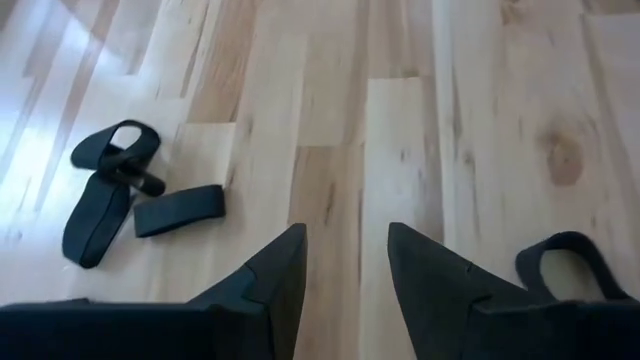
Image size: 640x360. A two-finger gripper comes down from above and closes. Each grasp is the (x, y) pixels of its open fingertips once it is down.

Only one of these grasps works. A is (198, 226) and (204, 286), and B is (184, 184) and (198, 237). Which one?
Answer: B

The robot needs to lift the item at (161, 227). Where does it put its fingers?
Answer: [[181, 182], [188, 245]]

